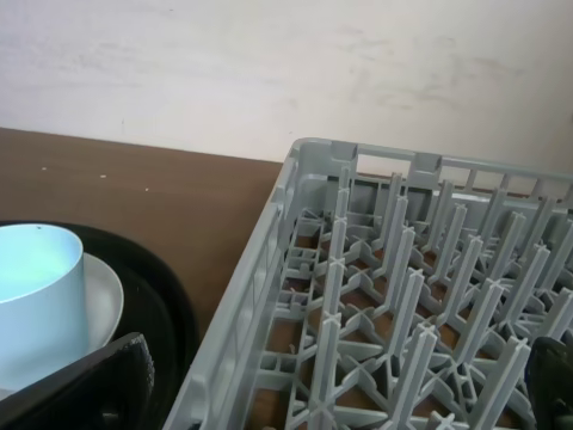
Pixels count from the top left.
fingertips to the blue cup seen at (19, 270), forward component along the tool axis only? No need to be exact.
Looks like 0.14 metres.
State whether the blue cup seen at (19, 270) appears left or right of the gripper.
Left.
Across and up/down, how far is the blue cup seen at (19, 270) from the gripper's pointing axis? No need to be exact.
It's 0.21 metres left and 0.07 metres down in the gripper's frame.
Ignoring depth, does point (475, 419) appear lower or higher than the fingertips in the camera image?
In the camera image, point (475, 419) appears lower than the fingertips.
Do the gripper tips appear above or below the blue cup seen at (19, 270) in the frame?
In the frame, the gripper tips are below the blue cup seen at (19, 270).
